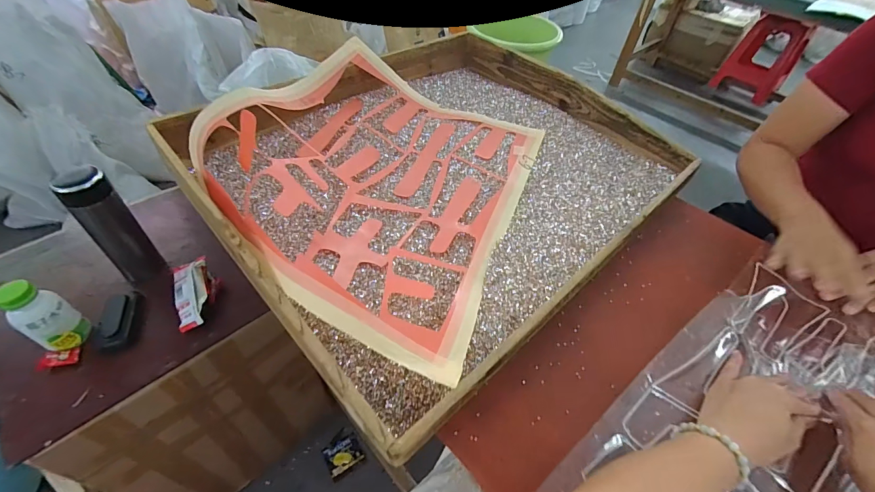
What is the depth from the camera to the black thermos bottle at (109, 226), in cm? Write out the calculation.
Edges: (69, 170), (151, 279)
Physical size across the line of sight ≈ 23.1 cm
Apparent size = √((151 - 69)² + (279 - 170)²) = 136 px
Focal length ≈ 380 px
Depth = focal length × physical size / apparent size = 380 × 23.1 / 136 = 64.5 cm
